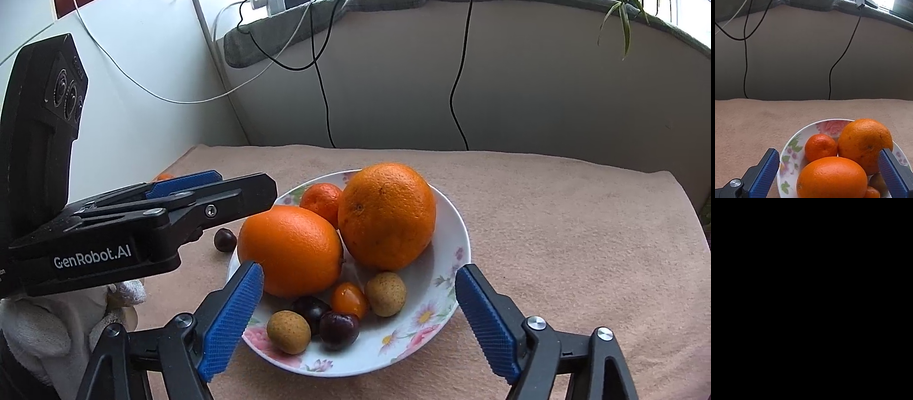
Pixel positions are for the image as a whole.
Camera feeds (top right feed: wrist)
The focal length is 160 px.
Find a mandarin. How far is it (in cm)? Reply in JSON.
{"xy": [821, 147], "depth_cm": 18.3}
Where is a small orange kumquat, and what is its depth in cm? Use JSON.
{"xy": [871, 196], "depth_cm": 16.4}
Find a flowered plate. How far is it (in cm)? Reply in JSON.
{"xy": [790, 185], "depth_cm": 15.9}
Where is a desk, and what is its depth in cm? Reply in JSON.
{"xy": [715, 130], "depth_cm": 20.5}
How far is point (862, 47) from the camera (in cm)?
40.9
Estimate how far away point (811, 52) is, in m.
0.381
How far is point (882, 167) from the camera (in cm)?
10.5
